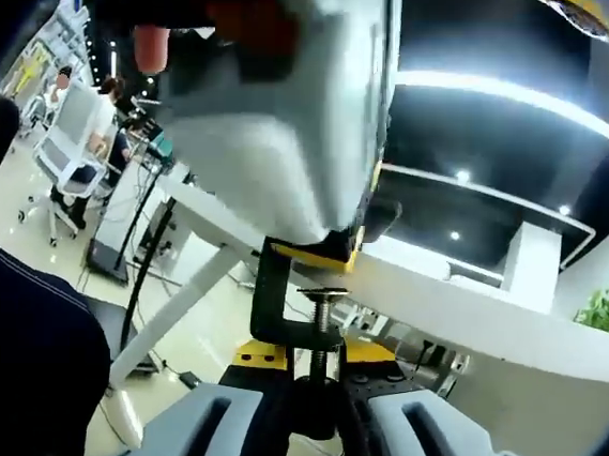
What is the distance between the camera and the point at (407, 121), in m?

It's roughly 2.53 m from the lens.

What is the distance between the camera and the black C-clamp fixture near (270, 290), in m?

It's roughly 0.09 m from the lens.

What is the distance between the camera and the point at (481, 221), in m?

It's roughly 2.97 m from the lens.

What is the distance between the camera and the white desk near (470, 301), in m?

It's roughly 0.08 m from the lens.

What is the distance between the camera and the point at (467, 171), in m?

It's roughly 2.53 m from the lens.

What is the distance between the camera and the point at (156, 375), in m?

It's roughly 0.67 m from the lens.

